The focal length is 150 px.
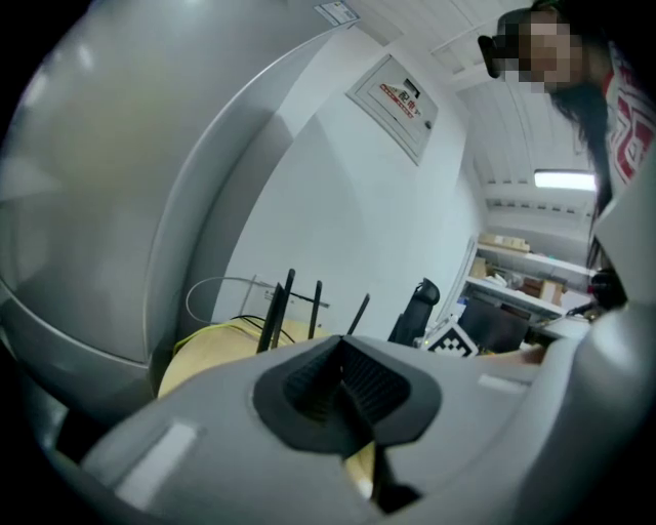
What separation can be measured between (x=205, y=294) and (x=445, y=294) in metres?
1.83

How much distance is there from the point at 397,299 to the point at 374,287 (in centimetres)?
18.3

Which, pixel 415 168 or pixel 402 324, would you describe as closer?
pixel 415 168

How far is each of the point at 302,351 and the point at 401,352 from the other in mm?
57

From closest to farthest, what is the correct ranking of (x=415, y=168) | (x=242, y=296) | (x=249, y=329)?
(x=249, y=329) < (x=242, y=296) < (x=415, y=168)

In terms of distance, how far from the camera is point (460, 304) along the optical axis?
123.9 cm

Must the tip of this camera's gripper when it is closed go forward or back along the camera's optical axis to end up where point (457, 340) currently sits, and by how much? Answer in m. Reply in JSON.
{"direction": "forward", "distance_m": 0.063}

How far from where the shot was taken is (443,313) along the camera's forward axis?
1.36m

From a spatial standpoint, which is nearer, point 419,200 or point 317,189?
point 317,189

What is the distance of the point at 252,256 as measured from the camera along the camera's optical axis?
0.44m

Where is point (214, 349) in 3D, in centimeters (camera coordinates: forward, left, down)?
(22.6, 22.2, 16.9)

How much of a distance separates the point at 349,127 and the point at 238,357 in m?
0.74

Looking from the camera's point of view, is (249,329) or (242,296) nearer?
(249,329)

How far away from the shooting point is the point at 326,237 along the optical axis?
0.52m

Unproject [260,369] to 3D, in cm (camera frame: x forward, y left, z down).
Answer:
(6.0, 3.4, 5.2)

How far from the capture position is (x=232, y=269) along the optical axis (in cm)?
42.3

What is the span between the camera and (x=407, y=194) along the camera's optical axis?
616 mm

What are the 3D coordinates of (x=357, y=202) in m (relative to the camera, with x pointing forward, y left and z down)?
(0.533, -0.088, -0.206)

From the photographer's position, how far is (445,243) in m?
1.13

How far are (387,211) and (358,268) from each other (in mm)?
260

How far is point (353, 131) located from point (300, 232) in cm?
41.5

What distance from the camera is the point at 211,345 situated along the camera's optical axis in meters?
0.23

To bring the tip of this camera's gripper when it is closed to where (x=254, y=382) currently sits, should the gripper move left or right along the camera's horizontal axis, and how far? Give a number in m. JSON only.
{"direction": "left", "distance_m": 0.040}

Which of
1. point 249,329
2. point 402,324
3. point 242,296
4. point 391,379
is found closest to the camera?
point 391,379

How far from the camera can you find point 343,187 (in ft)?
1.65

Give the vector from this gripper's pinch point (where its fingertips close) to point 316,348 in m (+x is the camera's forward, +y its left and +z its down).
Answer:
(-0.023, 0.018, 0.001)

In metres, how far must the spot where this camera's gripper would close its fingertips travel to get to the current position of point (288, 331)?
0.38
